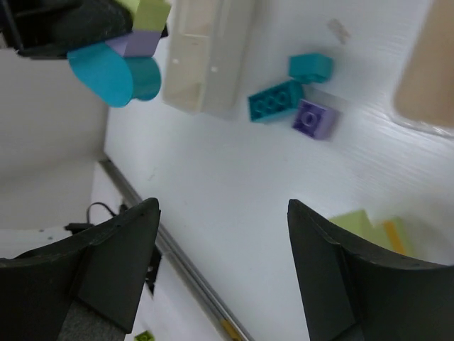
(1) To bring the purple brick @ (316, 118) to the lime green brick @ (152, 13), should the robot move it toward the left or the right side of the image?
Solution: Left
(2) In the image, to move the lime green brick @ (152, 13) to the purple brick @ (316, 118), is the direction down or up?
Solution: Down
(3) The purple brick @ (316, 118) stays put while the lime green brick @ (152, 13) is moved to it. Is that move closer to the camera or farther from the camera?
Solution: Farther
